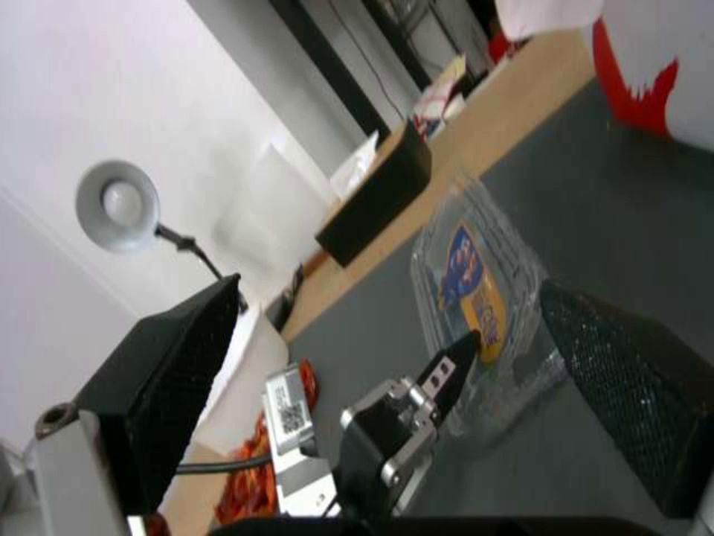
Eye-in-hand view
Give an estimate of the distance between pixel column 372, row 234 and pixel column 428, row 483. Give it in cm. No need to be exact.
44
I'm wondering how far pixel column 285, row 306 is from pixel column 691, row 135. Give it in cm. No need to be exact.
76
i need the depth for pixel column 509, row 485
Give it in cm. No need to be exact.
25
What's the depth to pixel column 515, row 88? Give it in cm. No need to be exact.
55
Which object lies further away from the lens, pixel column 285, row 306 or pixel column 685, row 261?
pixel column 285, row 306
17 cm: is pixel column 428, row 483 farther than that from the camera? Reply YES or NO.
YES.
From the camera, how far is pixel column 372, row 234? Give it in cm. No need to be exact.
69
